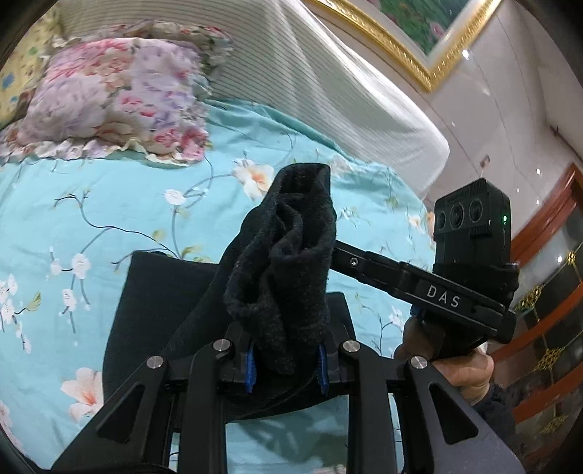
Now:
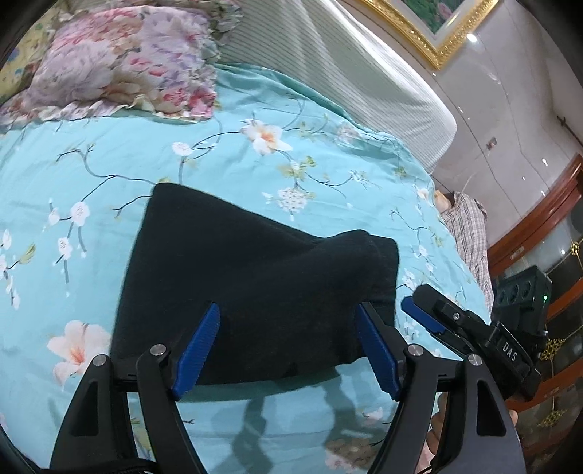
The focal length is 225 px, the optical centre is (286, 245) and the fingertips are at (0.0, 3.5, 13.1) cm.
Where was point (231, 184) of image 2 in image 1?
[222, 234]
